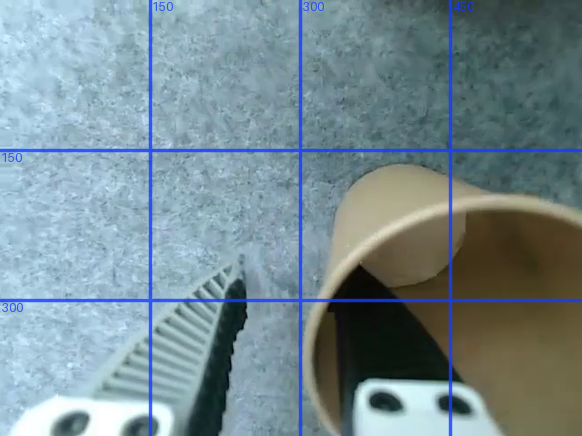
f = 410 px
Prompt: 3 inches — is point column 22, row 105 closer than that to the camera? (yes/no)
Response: No

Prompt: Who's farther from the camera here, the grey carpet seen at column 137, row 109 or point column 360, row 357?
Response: It's the grey carpet seen at column 137, row 109.

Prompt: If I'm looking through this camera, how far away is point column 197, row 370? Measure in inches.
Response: That's 3.5 inches.

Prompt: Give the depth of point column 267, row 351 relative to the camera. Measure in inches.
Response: 8.2 inches from the camera.

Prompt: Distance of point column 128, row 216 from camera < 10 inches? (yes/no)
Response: Yes

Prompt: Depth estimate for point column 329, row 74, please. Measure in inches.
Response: Approximately 6.6 inches.

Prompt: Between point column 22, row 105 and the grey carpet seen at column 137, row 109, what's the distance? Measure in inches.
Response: Estimated: 1.9 inches.

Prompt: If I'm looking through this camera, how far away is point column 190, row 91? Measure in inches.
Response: Maybe 6.7 inches.

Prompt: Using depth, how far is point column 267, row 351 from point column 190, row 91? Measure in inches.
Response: I get 5.1 inches.

